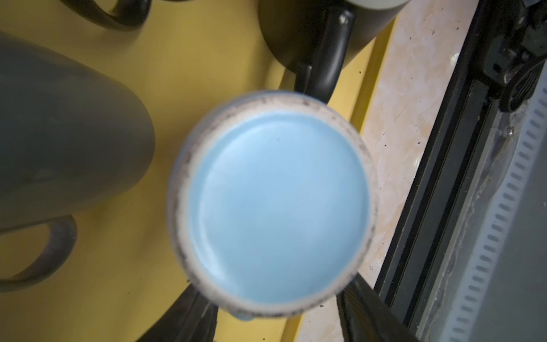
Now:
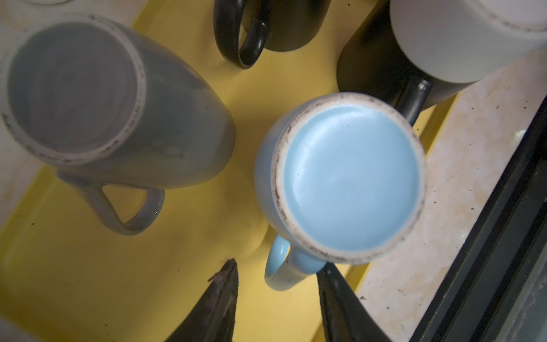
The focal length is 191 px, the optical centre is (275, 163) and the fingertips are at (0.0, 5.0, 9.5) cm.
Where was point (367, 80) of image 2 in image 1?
[286, 19]
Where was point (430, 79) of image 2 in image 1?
[352, 8]
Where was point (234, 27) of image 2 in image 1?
out of view
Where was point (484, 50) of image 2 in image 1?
out of view
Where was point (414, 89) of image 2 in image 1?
[336, 24]
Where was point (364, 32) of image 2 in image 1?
out of view
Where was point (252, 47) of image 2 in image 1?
[136, 1]
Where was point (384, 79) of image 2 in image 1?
[303, 19]
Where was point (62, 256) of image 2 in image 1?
out of view
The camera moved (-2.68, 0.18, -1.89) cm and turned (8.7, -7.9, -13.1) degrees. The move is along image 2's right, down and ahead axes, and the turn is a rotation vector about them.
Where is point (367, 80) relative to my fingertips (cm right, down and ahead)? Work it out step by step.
Match in image 1: (286, 19)
Lens distortion: small
With the camera's turn undone = (286, 19) rotated by (-8.7, 7.9, 13.1) degrees = (338, 65)
Disparity in x = 338 - 367 = -29 px
Pixels from centre = 338 - 275 = 63 px
Depth = (focal length * move right - pixels from centre * move ahead) / disparity = (191 * (-2.68) - 63 * (-1.89)) / (-29) = (-511.88 - (-119.07)) / (-29) = -392.81 / (-29) = 13.5 cm
Right of the camera ~ 6.5 cm
Down from the camera ~ -5.6 cm
Offset = (right, down, depth) - fingertips = (6.5, -5.6, 13.5) - (0.0, 5.0, 9.5) = (6.5, -10.6, 4.0) cm
Between the fingers? no
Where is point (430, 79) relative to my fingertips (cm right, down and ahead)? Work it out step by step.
Match in image 1: (352, 8)
Lens distortion: small
With the camera's turn undone = (352, 8) rotated by (-8.7, 7.9, 13.1) degrees = (405, 64)
Disparity in x = 405 - 430 = -25 px
Pixels from centre = 405 - 275 = 130 px
Depth = (focal length * move right - pixels from centre * move ahead) / disparity = (191 * (-2.68) - 130 * (-1.89)) / (-25) = (-511.88 - (-245.7)) / (-25) = -266.18 / (-25) = 10.6 cm
Right of the camera ~ 8.6 cm
Down from the camera ~ -4.4 cm
Offset = (right, down, depth) - fingertips = (8.6, -4.4, 10.6) - (0.0, 5.0, 9.5) = (8.6, -9.4, 1.1) cm
Between the fingers? no
